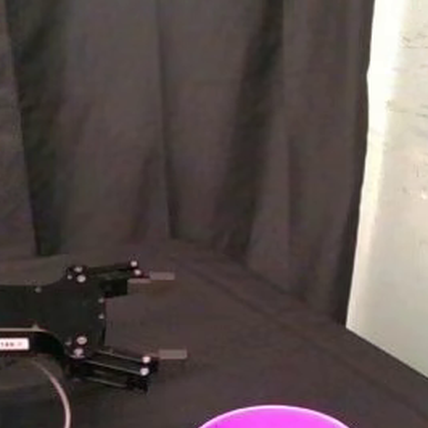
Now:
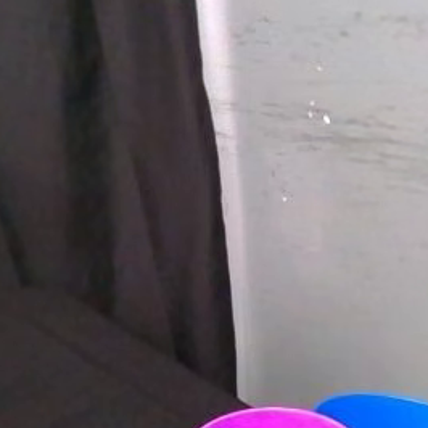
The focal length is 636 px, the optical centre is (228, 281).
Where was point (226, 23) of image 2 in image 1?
[397, 27]
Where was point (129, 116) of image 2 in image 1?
[294, 99]
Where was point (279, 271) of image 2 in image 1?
[403, 264]
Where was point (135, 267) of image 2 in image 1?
[271, 239]
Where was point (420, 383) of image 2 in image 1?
out of view
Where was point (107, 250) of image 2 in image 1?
[249, 218]
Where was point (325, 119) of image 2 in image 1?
out of view
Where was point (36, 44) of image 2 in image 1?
[230, 21]
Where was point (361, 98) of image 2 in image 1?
out of view
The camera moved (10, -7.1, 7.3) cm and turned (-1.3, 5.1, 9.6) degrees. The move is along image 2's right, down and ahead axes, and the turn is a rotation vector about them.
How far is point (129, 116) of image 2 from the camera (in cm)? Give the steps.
Same point in image 1: (294, 99)
Lens distortion: small
Without the rotation = (294, 99) rotated by (1.3, -5.1, -9.6) degrees = (205, 80)
Parallax in x = 205 - 129 = 76 px
Pixels from centre = 205 - 228 = -23 px
Depth = (focal length · move right - pixels from centre · move ahead) / parallax = (636 · 10 - (-23) · 7.3) / 76 = (6360 - (-167.9)) / 76 = 6527.9 / 76 = 85.9 cm
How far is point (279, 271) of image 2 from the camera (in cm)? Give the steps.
Same point in image 1: (403, 264)
Lens distortion: small
Without the rotation = (403, 264) rotated by (1.3, -5.1, -9.6) degrees = (338, 226)
Parallax in x = 338 - 279 = 59 px
Pixels from centre = 338 - 228 = 110 px
Depth = (focal length · move right - pixels from centre · move ahead) / parallax = (636 · 10 - 110 · 7.3) / 59 = (6360 - 803) / 59 = 5557 / 59 = 94.2 cm
